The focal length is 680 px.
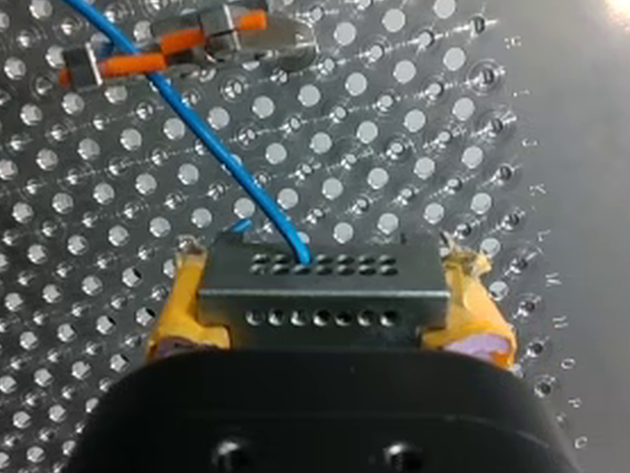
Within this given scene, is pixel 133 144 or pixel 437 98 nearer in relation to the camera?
pixel 437 98

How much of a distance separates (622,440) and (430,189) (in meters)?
0.146

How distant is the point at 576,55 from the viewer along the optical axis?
0.267 meters

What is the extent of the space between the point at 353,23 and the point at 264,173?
0.238ft

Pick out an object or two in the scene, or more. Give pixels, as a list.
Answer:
- blue cable (183,117)
- grey connector (321,278)

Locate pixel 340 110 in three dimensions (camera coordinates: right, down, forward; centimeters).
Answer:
(1.0, -5.3, 28.5)

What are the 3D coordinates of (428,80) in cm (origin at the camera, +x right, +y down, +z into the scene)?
(4.6, -6.3, 27.7)

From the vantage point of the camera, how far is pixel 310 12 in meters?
0.275

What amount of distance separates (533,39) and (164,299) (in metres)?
0.196

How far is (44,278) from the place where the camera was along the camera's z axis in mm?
322

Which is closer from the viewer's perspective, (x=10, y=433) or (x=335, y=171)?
(x=335, y=171)

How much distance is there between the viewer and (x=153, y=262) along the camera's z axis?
1.029 ft

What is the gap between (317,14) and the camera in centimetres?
27.5

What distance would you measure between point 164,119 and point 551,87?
0.161 meters

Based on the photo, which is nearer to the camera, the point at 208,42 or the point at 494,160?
the point at 208,42

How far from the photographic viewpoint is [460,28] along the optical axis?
0.270m

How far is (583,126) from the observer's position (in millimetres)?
275

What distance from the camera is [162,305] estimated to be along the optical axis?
12.56 inches
